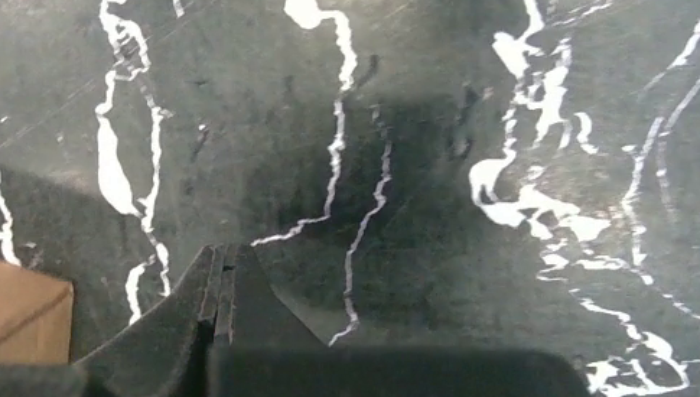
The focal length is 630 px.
Input: which is nearer, the spot at pixel 153,201 or the spot at pixel 341,10
Output: the spot at pixel 341,10
Input: which is nearer, the spot at pixel 23,168 or the spot at pixel 606,191
Output: the spot at pixel 606,191
Input: which is nearer, the spot at pixel 491,78 or the spot at pixel 139,201
Output: the spot at pixel 491,78
Input: What is the depth value of the spot at pixel 248,171?
Output: 6.3 inches
Input: Estimate how far the spot at pixel 248,171 lies from the spot at pixel 139,201 in the physical scene.
Output: 1.3 inches
